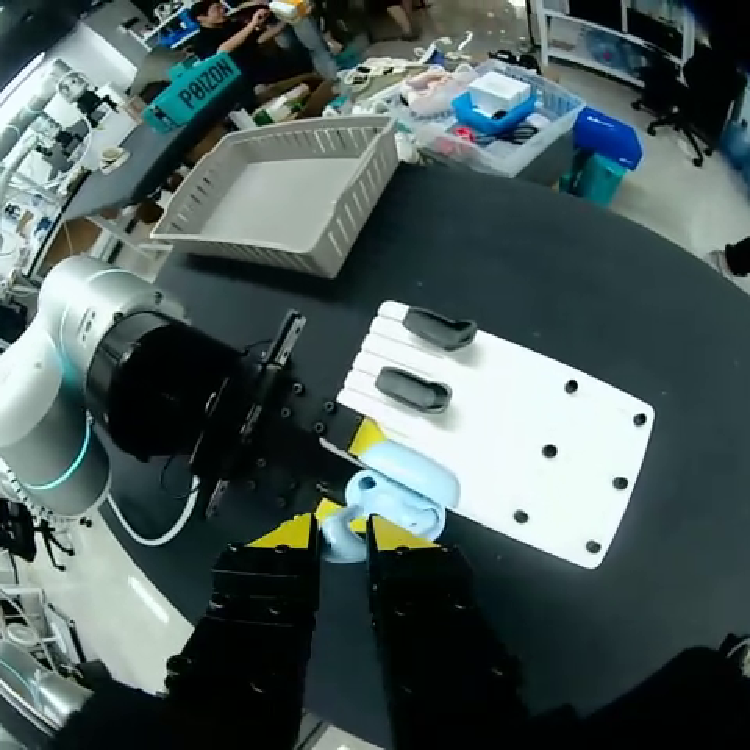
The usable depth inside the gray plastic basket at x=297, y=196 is 0.080m.
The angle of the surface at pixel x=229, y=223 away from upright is 90 deg.
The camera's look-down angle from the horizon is 68 deg.
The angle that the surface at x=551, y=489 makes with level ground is 1 deg.
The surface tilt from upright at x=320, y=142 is 6 deg.
